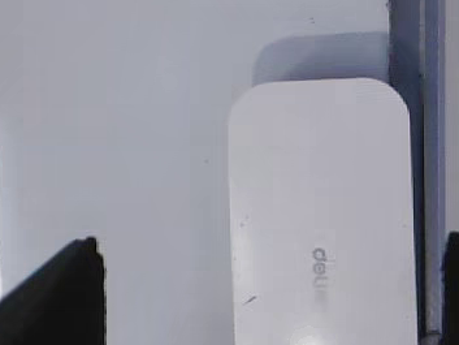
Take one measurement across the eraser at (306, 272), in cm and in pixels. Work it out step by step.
Physical size: about 6.2 cm
Edges: (232, 275), (414, 268)
Size in the image = sqrt((414 - 232)^2 + (275 - 268)^2) = 182 px
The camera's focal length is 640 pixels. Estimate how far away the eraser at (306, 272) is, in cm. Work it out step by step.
Distance = focal length * physical size / size in the image = 640 * 6.2 / 182 = 21.8 cm
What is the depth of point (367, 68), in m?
0.233
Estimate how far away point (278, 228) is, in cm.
21.9
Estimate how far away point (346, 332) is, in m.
0.216
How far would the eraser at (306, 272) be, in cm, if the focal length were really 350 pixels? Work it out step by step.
Distance = focal length * physical size / size in the image = 350 * 6.2 / 182 = 11.9 cm
